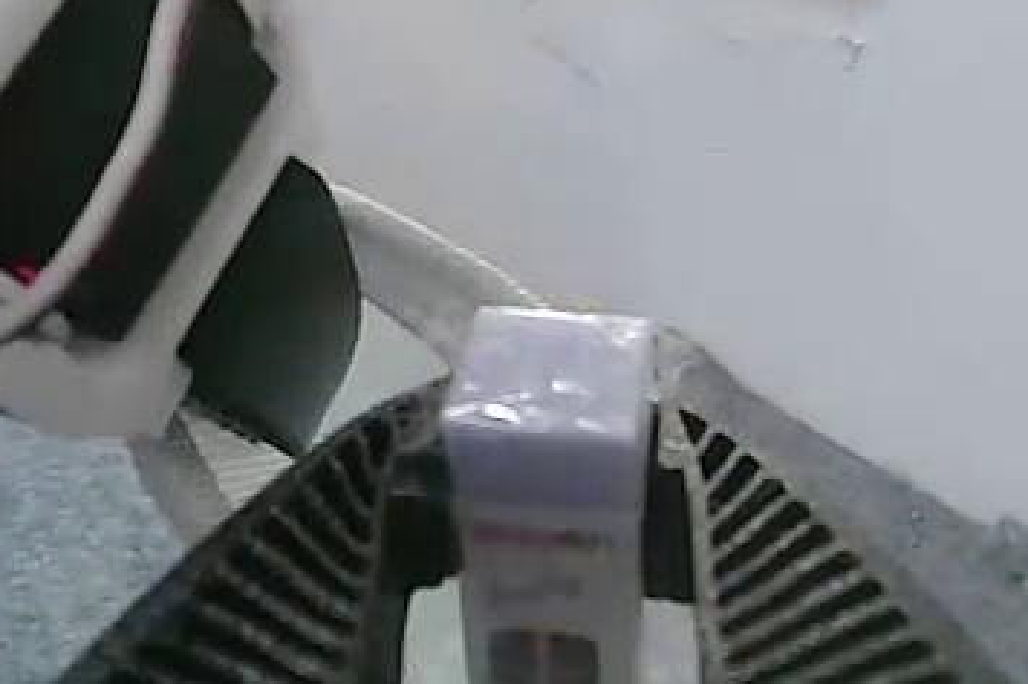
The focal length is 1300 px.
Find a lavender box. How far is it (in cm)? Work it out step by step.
Pixel: (547, 593)
Opposite edges: (456, 533), (643, 544)
Span in the image = sqrt((643 - 456)^2 + (544 - 533)^2) = 187 px
Real span: about 1.8 cm
Distance = focal length * real span / span in the image = 1300 * 1.8 / 187 = 12.5 cm
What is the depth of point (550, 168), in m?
0.824
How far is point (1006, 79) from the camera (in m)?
0.548
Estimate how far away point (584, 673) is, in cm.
13.2
